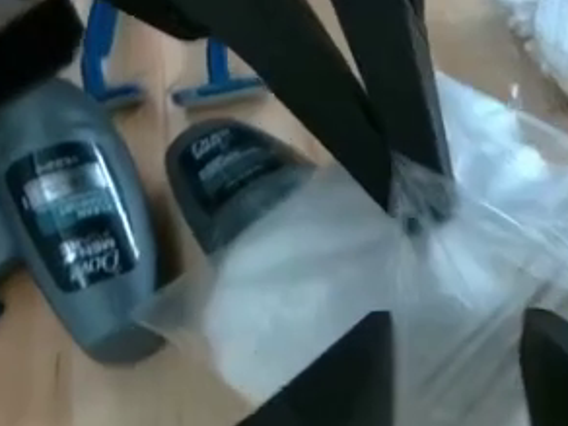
- Let me know the depth of the spot at (14,386). Report lengths in centimetres. Return JSON.
- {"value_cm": 23.1}
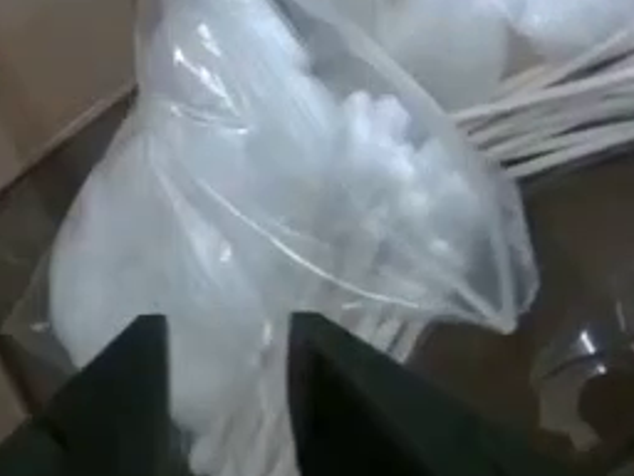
- Let me know the depth of the spot at (444,358). Report lengths in centimetres. Return JSON.
- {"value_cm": 16.5}
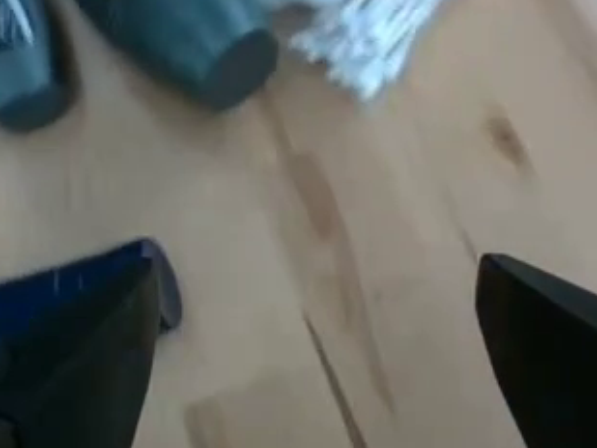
- Let me know the depth of the spot at (203,335). Report lengths in centimetres. Return JSON.
- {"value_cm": 19.4}
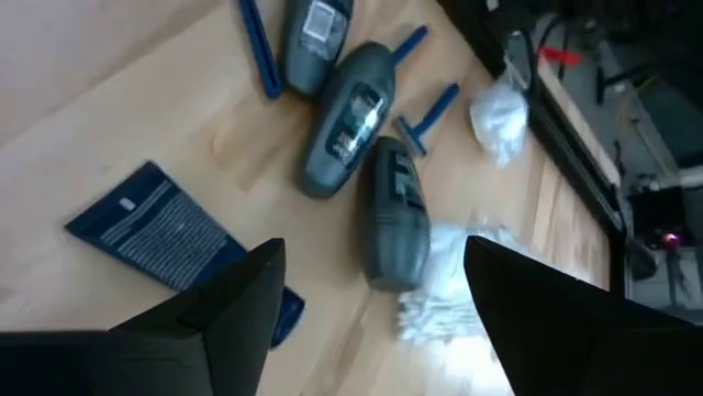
- Let me know the depth of the spot at (182,270). Report lengths in centimetres. Return JSON.
- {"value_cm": 15.5}
